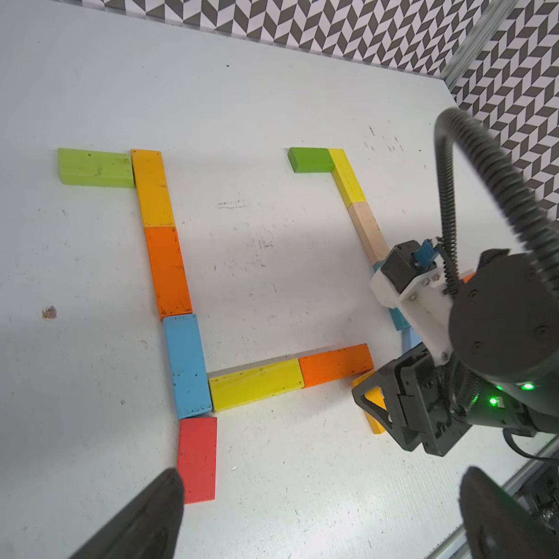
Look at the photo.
I need to line up with the red block near (198, 458). How far sideways, in cm? Roughly is fine.
Answer:
9 left
I need to line up with the green block near (96, 167). How far sideways, in cm? Roughly is fine.
Answer:
21 left
vertical gripper-frame offset to the green block near (96, 167), in cm? Roughly is fine.
Answer:
5 up
What's the forward offset of the green block near (96, 167) from the fingertips along the tool axis, in cm? Roughly is fine. Digits only.
Answer:
27
